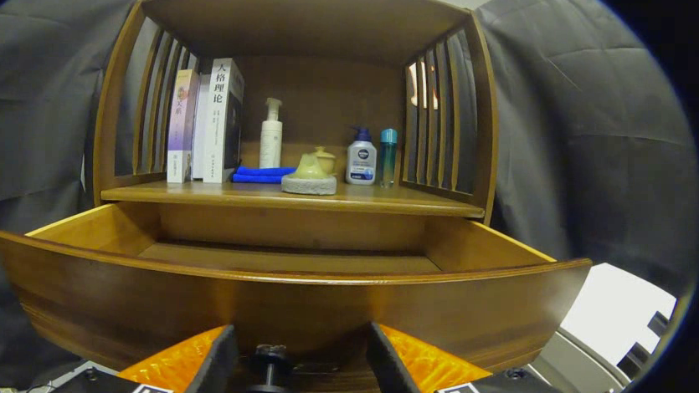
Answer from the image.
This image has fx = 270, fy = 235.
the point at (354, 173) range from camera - 584 millimeters
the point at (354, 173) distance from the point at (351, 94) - 252 millimeters
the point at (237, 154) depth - 569 millimeters
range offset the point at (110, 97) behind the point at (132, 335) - 135 millimeters
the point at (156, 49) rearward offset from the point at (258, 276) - 214 millimeters
